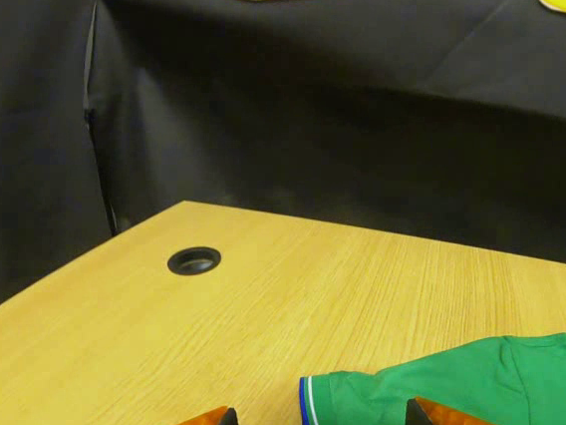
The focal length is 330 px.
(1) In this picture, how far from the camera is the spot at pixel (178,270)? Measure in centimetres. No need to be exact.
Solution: The spot at pixel (178,270) sits about 28 centimetres away.
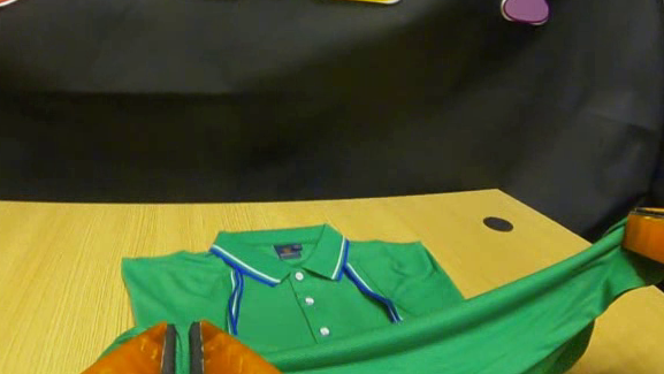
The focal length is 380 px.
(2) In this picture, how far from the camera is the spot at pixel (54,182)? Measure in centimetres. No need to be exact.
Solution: The spot at pixel (54,182) sits about 45 centimetres away.
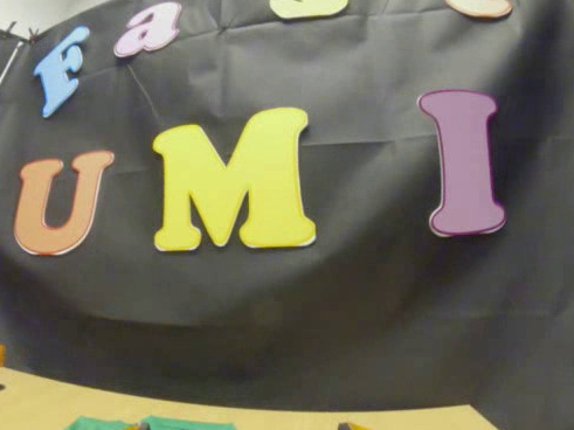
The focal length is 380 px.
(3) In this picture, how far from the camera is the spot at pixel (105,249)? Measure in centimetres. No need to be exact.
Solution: The spot at pixel (105,249) sits about 77 centimetres away.
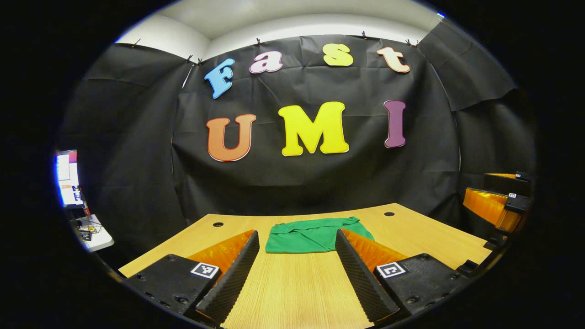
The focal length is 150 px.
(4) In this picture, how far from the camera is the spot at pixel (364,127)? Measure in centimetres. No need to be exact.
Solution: The spot at pixel (364,127) sits about 66 centimetres away.
